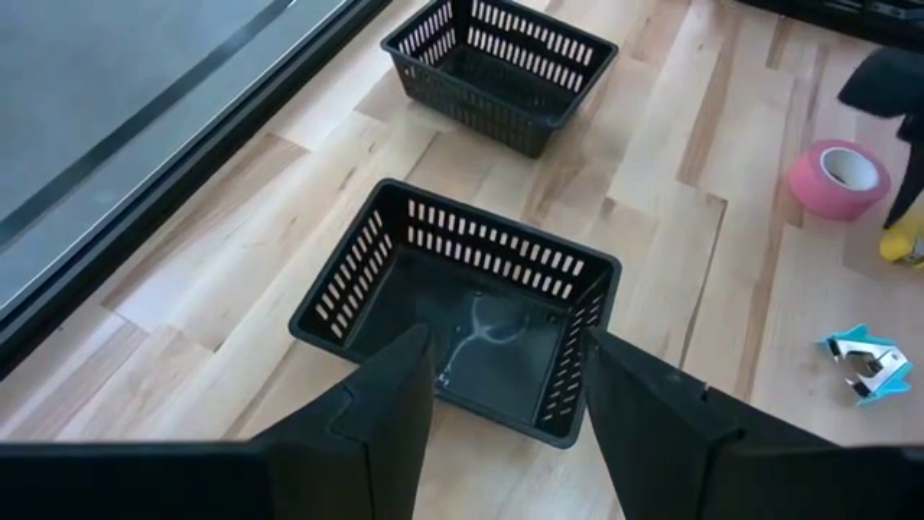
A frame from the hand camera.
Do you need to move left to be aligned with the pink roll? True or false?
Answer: False
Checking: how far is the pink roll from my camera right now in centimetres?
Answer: Approx. 37.3 centimeters
